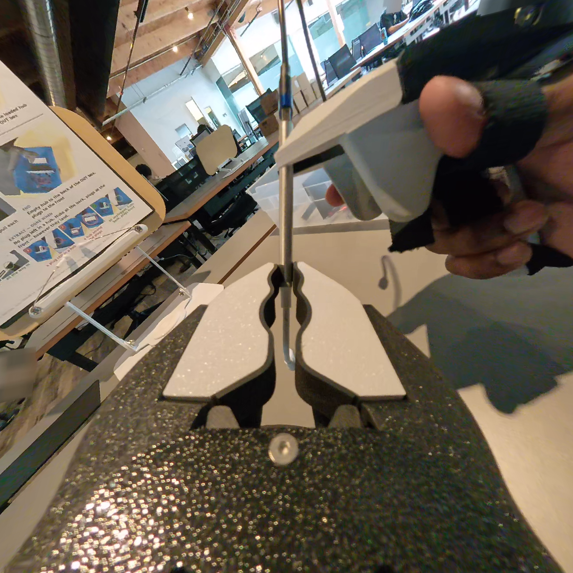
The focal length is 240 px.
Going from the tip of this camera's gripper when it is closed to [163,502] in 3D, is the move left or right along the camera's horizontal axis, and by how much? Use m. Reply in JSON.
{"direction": "left", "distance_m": 0.021}

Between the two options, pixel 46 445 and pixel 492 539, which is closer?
pixel 492 539

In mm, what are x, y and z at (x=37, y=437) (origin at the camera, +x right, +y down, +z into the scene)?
(-440, 268, 425)

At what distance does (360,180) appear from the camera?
0.152m

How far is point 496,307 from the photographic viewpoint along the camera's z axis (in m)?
0.185

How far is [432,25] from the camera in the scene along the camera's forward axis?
349.1 centimetres

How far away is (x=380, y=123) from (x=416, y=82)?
16mm

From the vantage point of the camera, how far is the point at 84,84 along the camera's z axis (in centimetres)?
396.1

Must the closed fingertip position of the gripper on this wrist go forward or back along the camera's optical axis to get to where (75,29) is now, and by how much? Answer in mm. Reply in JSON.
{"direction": "forward", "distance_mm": 2842}

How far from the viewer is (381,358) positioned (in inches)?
2.85

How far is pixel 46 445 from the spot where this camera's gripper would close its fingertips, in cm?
53.5

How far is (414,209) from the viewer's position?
0.108m

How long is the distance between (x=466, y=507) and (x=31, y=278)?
0.538 meters

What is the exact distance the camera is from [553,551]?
0.104 metres

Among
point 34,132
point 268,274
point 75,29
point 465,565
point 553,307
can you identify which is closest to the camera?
point 465,565

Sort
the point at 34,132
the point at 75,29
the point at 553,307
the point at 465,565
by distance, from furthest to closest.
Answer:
the point at 75,29
the point at 34,132
the point at 553,307
the point at 465,565

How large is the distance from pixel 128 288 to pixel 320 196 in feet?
6.038

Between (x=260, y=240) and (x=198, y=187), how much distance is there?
2112mm

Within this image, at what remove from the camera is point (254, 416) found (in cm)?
22.6

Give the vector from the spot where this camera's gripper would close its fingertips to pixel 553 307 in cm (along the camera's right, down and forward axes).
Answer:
(18.5, 2.6, 2.3)

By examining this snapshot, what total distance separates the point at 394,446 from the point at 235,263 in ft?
1.619

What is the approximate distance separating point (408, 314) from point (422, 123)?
165 mm

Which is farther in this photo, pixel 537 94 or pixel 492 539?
pixel 537 94

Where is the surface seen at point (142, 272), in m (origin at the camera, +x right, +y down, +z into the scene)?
(-0.986, -0.093, 1.650)

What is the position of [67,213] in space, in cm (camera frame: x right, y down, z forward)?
(-35.6, -11.9, 39.1)

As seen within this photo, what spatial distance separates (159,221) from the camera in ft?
1.487
